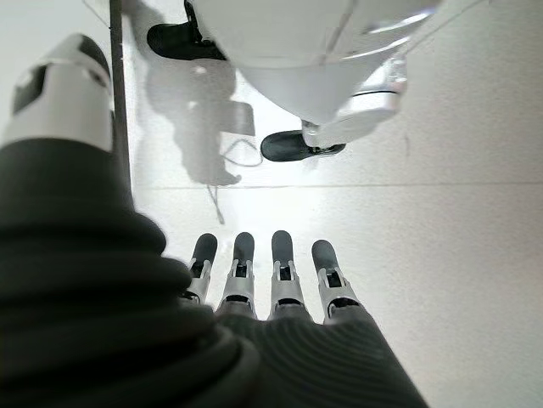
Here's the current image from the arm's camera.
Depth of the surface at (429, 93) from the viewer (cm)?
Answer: 54 centimeters from the camera.
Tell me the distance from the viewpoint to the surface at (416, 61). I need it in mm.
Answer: Somewhere near 527 millimeters.
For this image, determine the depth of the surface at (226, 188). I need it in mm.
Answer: The camera is 537 millimeters from the surface at (226, 188).
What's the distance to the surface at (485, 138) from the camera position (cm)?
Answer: Somewhere near 55 centimeters.
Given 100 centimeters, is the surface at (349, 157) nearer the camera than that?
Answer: Yes
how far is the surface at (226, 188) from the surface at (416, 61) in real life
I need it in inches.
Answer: I get 19 inches.
